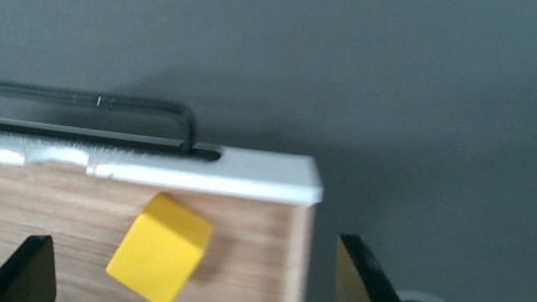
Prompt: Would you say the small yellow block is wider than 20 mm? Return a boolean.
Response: True

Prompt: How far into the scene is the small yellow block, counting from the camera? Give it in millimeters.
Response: 308 mm.

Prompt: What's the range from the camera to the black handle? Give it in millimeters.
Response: 329 mm.

